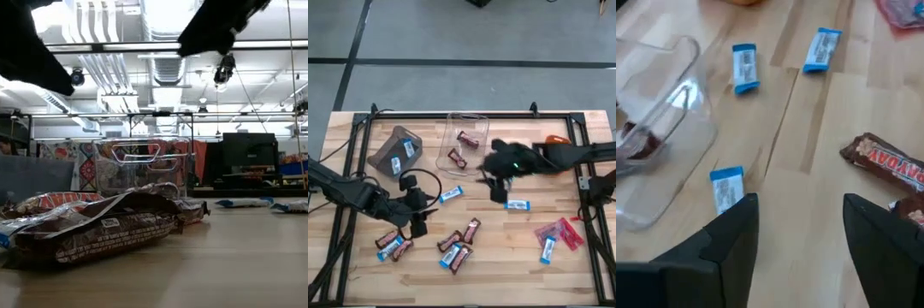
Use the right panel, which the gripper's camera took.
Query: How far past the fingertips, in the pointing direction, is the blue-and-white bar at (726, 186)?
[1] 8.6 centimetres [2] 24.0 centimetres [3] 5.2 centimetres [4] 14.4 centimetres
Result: 4
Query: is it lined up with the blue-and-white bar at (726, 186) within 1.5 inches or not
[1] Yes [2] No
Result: 2
